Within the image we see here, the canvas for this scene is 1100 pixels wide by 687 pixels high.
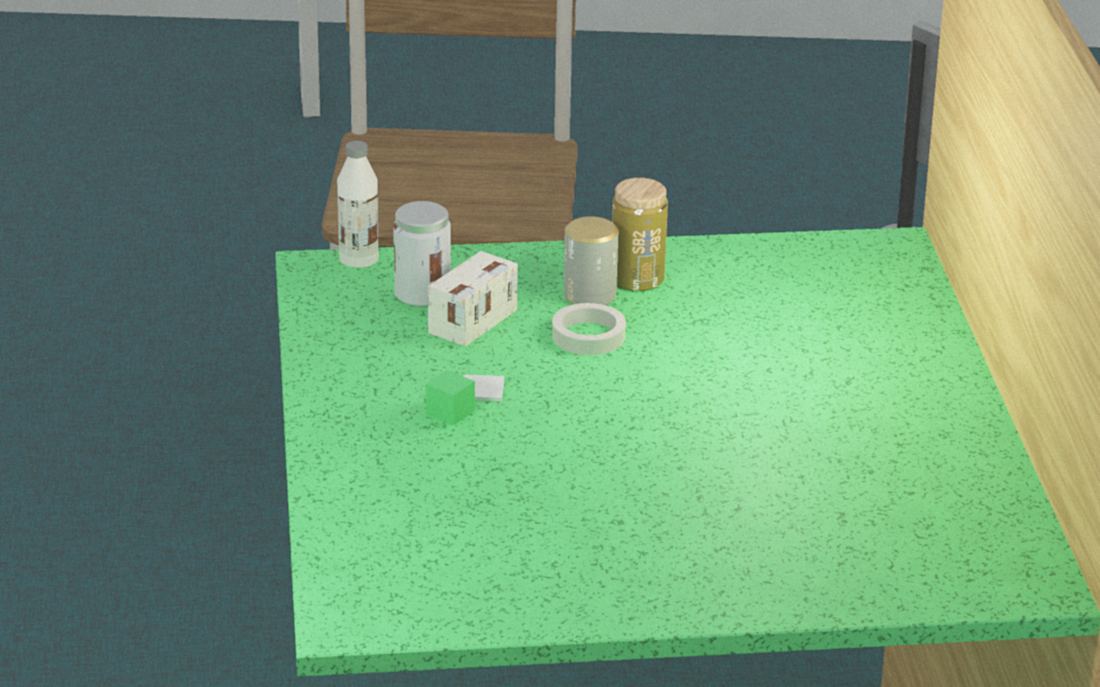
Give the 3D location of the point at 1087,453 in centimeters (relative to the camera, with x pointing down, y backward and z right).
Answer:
(13.2, -350.8, 64.4)

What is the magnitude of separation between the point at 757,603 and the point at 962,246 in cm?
81.4

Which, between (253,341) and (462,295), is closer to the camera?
(462,295)

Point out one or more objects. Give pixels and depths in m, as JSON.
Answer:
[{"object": "cube", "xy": [450, 397], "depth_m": 3.802}, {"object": "bottle", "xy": [357, 209], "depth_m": 4.135}]

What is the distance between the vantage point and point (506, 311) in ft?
13.32

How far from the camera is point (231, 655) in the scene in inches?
190.25

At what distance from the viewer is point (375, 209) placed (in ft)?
13.63

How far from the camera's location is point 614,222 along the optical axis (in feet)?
13.44

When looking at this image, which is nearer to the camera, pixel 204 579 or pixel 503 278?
pixel 503 278

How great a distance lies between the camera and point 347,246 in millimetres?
4170

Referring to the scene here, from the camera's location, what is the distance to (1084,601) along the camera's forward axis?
3.50 meters

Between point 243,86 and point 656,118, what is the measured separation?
0.95 metres

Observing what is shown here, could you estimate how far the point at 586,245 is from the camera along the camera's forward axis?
13.241ft

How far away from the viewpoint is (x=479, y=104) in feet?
21.76

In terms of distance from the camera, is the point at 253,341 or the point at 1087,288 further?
the point at 253,341

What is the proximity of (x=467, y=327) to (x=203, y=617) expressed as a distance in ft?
3.79

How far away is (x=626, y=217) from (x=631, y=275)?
0.296 ft

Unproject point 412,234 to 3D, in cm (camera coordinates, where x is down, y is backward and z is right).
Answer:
(-15.0, -402.8, -19.0)
